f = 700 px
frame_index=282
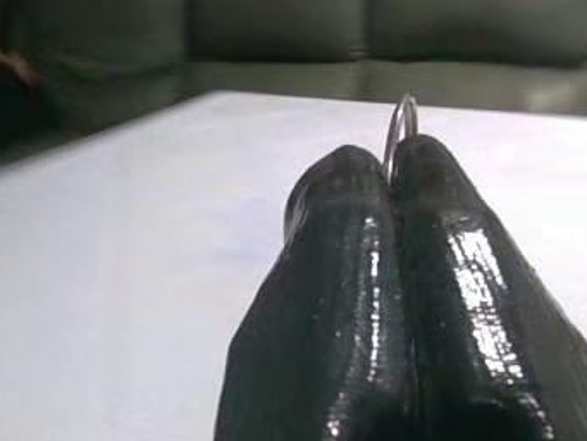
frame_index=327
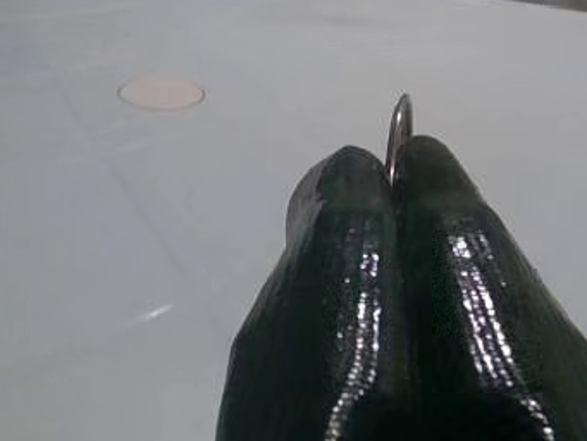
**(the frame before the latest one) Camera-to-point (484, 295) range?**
~65 millimetres

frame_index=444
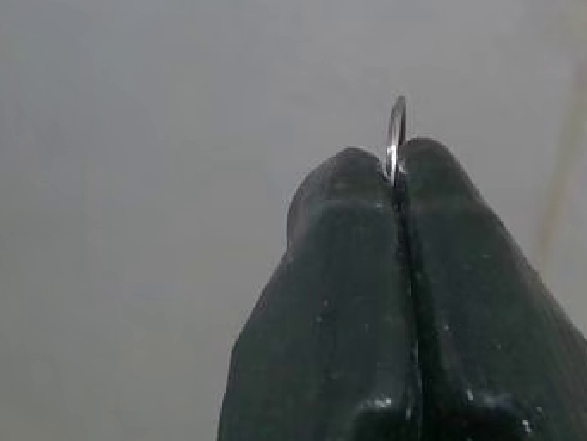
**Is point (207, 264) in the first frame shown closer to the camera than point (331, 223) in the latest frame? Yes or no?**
No

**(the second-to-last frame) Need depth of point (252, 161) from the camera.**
~338 millimetres

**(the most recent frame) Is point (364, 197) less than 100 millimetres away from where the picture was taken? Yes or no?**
Yes

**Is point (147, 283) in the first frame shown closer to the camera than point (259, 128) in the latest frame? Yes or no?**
Yes

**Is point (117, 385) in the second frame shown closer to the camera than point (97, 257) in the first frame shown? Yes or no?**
Yes

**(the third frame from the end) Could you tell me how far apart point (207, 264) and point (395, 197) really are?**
~342 millimetres

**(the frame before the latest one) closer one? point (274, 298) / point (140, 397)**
Point (274, 298)

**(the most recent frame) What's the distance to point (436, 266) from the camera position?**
~69 millimetres

